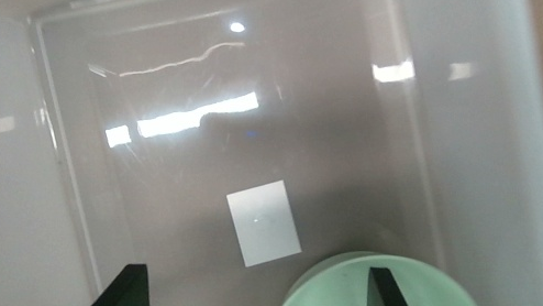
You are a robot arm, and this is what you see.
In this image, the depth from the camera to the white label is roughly 26.1 centimeters.
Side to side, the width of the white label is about 3.6 centimeters.
